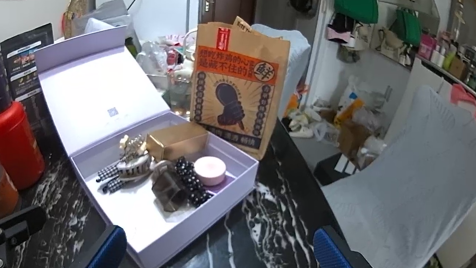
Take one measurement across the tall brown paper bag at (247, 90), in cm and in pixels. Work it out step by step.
Physical size: about 15.4 cm
Opposite edges: (192, 79), (280, 97)
Apparent size = sqrt((280 - 192)^2 + (97 - 79)^2) = 90 px
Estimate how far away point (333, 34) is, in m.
1.513
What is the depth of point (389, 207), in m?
0.605
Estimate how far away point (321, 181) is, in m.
1.424
